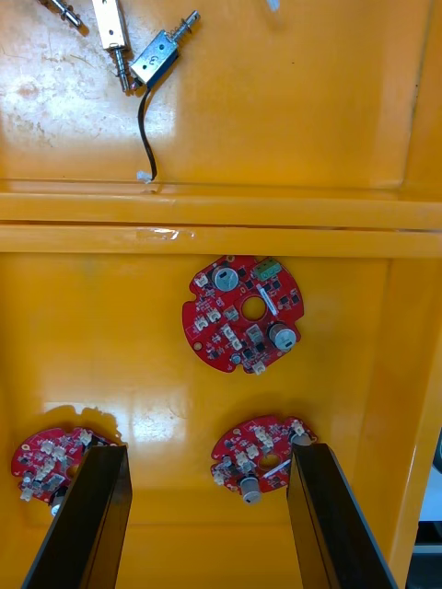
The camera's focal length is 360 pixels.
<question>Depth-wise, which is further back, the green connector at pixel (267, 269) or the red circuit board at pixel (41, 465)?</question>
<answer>The red circuit board.</answer>
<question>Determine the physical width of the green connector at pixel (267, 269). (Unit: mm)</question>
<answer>~18mm.</answer>
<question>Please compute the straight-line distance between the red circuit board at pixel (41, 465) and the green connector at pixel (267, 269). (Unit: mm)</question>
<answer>~245mm.</answer>
